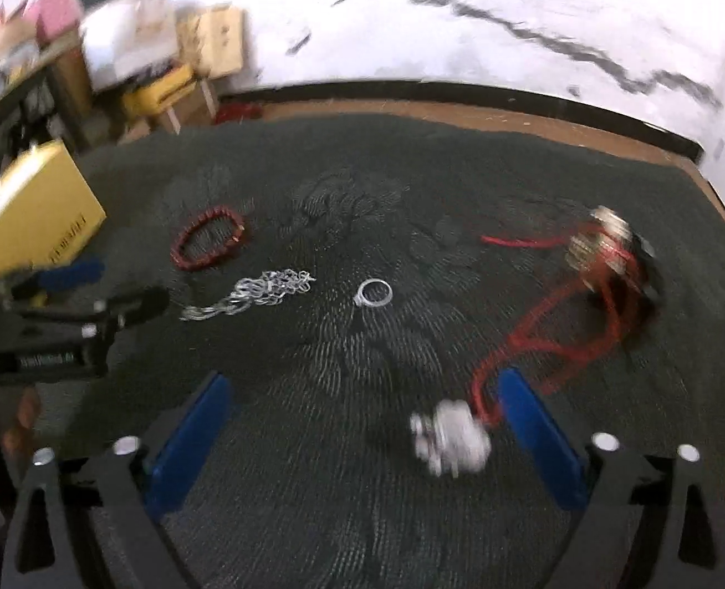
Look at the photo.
Question: Not the pixel distance, the real one: how far is the blurred white pendant located at <452, 437> from the gold ornament located at <601, 240>, in inches? Roughly is fine. Number only.
Answer: 5

Question: Does the spot at <145, 463> fall at a range of less than 3.8 inches from the camera? Write 1 for yes and 0 for no.
Answer: 1

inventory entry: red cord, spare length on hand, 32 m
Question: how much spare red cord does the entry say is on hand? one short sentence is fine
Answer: the entry says there's 32 m of spare red cord on hand.

Question: Give the 3D distance separating the spot at <145, 463> and the spot at <549, 145>. (Unit: inches) Roughly is fine. Number only.
Answer: 15

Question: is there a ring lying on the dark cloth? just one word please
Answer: yes

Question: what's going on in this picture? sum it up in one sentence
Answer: a gripper with blue-lined fingers is over a dark textured cloth with a few bits of jewellery on it, including a red beaded bracelet, a silver chain, a ring and a blurry white pendant on a red cord.

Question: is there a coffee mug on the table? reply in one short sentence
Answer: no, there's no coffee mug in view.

